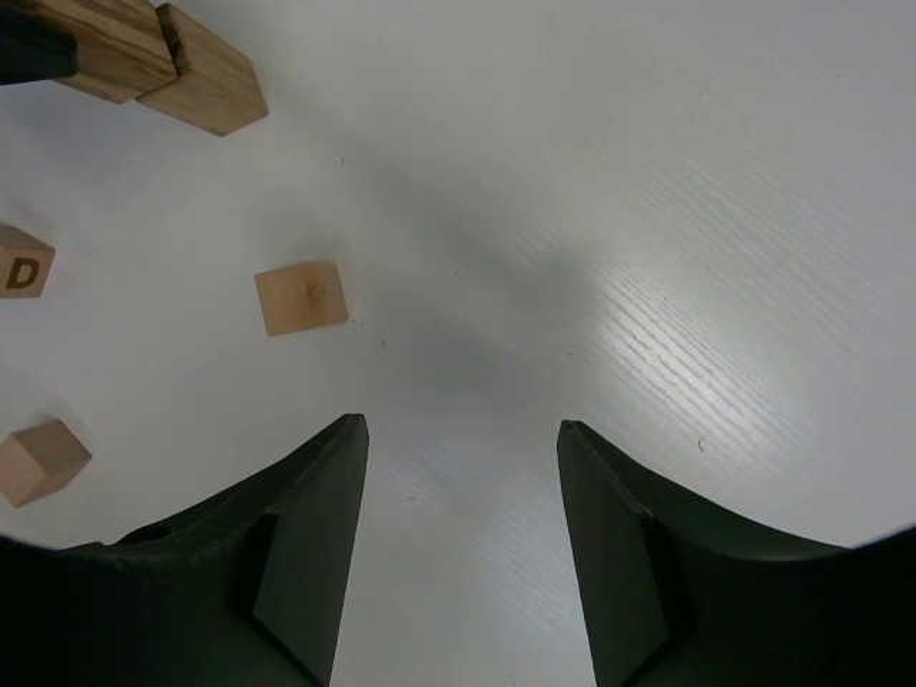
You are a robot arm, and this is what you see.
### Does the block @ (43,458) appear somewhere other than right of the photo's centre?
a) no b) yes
b

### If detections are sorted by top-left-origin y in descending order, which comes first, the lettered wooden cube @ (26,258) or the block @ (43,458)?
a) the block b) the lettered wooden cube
a

